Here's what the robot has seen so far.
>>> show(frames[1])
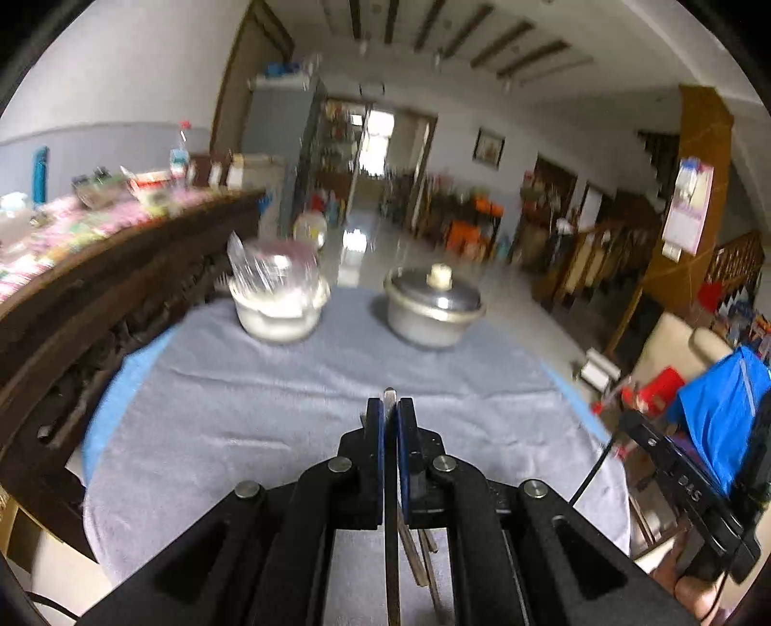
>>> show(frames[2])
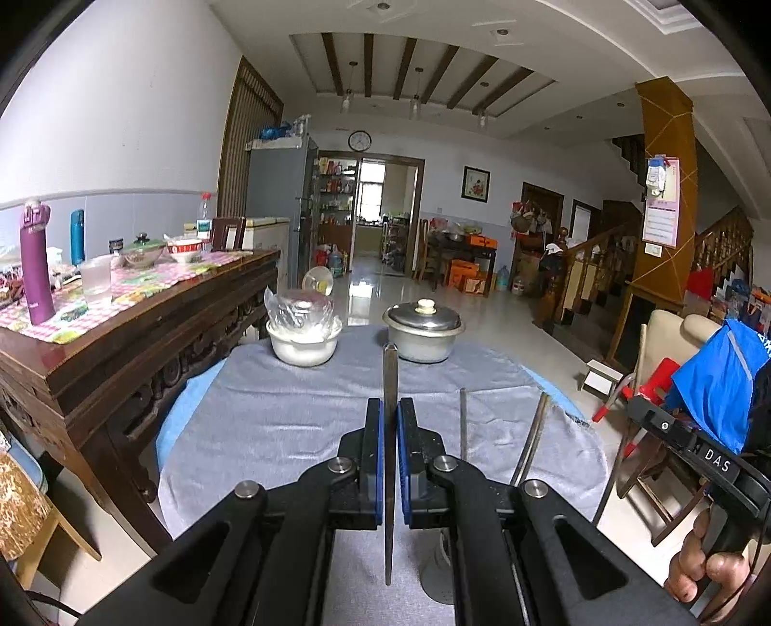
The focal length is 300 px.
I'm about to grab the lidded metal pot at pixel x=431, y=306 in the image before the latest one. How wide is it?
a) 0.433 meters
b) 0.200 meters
b
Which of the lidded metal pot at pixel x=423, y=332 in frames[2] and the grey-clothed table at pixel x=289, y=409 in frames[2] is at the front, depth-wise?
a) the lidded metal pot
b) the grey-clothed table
b
